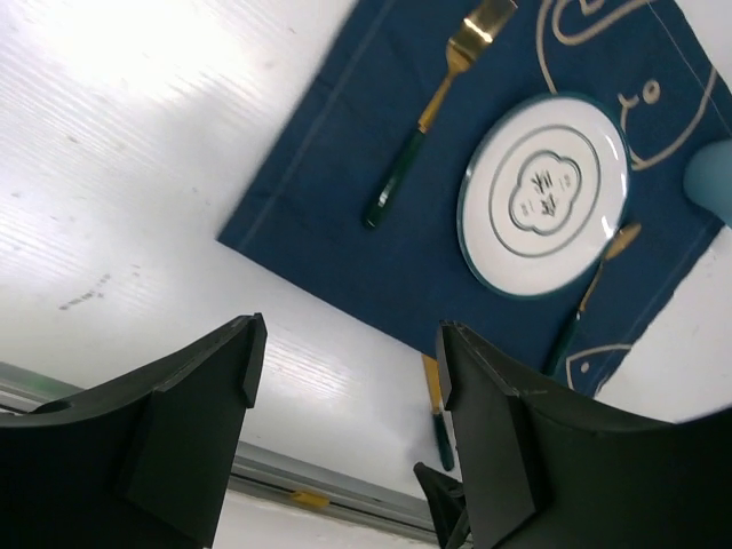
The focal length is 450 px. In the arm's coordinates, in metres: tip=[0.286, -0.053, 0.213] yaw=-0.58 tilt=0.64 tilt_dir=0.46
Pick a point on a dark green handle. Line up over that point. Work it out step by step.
Dark green handle: pixel (378, 211)
Spot straight below the gripper: (261, 215)
Offset right in the picture ≈ 0.088 m
Offset up in the picture ≈ -0.002 m
Picture right, in the arm's axes = (cos(yaw), sin(yaw)) = (cos(-0.58), sin(-0.58)) = (0.836, -0.548)
Picture up, in the arm's axes = (-sin(yaw), cos(yaw)) = (0.548, 0.836)
Move = offset right × picture right + offset up × picture up = 0.088 × (0.836, -0.548) + (-0.002) × (0.548, 0.836) = (0.072, -0.050) m
Target = tip + move = (0.286, -0.053) + (0.072, -0.050) = (0.358, -0.103) m
Distance to move = √(0.072² + (-0.050)²) = 0.088 m
Already lined up (within 0.02 m)? 0.088 ≥ 0.02, so no
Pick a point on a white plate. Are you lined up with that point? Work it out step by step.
White plate: pixel (544, 185)
Spot straight below the gripper: (261, 215)
Offset right in the picture ≈ 0.246 m
Offset up in the picture ≈ 0.012 m
Picture right, in the arm's axes = (cos(yaw), sin(yaw)) = (cos(-0.58), sin(-0.58)) = (0.836, -0.548)
Picture up, in the arm's axes = (-sin(yaw), cos(yaw)) = (0.548, 0.836)
Move = offset right × picture right + offset up × picture up = 0.246 × (0.836, -0.548) + 0.012 × (0.548, 0.836) = (0.212, -0.125) m
Target = tip + move = (0.286, -0.053) + (0.212, -0.125) = (0.498, -0.178) m
Distance to move = √(0.212² + (-0.125)²) = 0.246 m
Lined up (within 0.02 m)? 0.246 ≥ 0.02, so no
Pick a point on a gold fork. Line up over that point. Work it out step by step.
Gold fork: pixel (488, 17)
Spot straight below the gripper: (261, 215)
Offset right in the picture ≈ 0.173 m
Offset up in the picture ≈ 0.137 m
Picture right, in the arm's axes = (cos(yaw), sin(yaw)) = (cos(-0.58), sin(-0.58)) = (0.836, -0.548)
Picture up, in the arm's axes = (-sin(yaw), cos(yaw)) = (0.548, 0.836)
Move = offset right × picture right + offset up × picture up = 0.173 × (0.836, -0.548) + 0.137 × (0.548, 0.836) = (0.220, 0.020) m
Target = tip + move = (0.286, -0.053) + (0.220, 0.020) = (0.506, -0.033) m
Distance to move = √(0.220² + 0.020²) = 0.221 m
Already lined up (within 0.02 m)? 0.221 ≥ 0.02, so no
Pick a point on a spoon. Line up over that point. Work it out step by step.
Spoon: pixel (629, 233)
Spot straight below the gripper: (261, 215)
Offset right in the picture ≈ 0.363 m
Offset up in the picture ≈ -0.041 m
Picture right, in the arm's axes = (cos(yaw), sin(yaw)) = (cos(-0.58), sin(-0.58)) = (0.836, -0.548)
Picture up, in the arm's axes = (-sin(yaw), cos(yaw)) = (0.548, 0.836)
Move = offset right × picture right + offset up × picture up = 0.363 × (0.836, -0.548) + (-0.041) × (0.548, 0.836) = (0.281, -0.233) m
Target = tip + move = (0.286, -0.053) + (0.281, -0.233) = (0.567, -0.286) m
Distance to move = √(0.281² + (-0.233)²) = 0.365 m
Already lined up (within 0.02 m)? 0.365 ≥ 0.02, so no
